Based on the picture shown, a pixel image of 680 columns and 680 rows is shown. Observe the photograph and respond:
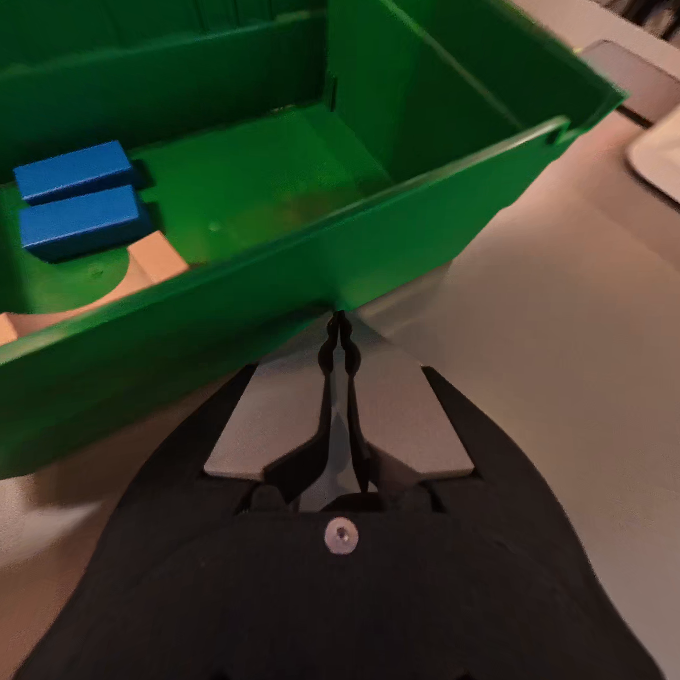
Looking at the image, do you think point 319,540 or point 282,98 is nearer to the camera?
point 319,540

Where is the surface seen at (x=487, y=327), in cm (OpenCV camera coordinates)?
(9.4, -0.8, 18.2)

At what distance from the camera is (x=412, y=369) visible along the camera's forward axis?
0.094 m

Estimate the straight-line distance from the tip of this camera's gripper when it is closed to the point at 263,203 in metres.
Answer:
0.105

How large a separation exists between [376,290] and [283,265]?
8.3 centimetres

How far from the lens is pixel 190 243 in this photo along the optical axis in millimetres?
181

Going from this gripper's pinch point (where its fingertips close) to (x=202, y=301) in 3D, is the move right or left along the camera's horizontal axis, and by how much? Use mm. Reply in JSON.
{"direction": "left", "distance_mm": 37}

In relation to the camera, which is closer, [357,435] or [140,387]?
[357,435]

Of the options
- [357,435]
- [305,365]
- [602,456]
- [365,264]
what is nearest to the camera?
[357,435]

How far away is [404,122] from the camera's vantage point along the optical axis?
183 mm

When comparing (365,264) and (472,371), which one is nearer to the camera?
(365,264)

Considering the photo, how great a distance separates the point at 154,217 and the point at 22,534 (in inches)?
6.94

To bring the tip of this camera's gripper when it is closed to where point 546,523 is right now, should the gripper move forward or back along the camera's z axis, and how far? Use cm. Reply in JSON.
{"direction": "back", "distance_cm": 9.7}

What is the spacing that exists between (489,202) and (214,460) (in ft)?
0.475

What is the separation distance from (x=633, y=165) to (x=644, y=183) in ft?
0.061

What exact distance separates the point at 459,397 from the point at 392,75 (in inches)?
7.95

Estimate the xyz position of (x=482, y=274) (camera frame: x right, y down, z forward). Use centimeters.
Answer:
(9.8, -4.5, 19.6)

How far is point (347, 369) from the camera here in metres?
0.114

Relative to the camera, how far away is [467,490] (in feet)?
0.199

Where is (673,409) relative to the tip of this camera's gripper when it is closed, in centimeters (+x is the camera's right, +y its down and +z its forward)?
(20.0, 5.6, 1.9)

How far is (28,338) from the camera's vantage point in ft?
0.200

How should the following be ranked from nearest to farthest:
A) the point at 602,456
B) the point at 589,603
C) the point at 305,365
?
the point at 589,603 → the point at 305,365 → the point at 602,456

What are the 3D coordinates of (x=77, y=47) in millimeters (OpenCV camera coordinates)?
(-139, -155, 151)

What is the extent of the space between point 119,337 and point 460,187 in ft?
0.376

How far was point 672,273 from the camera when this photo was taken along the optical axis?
0.688 ft

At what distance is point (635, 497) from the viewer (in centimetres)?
15.2

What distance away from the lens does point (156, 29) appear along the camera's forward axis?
160 millimetres
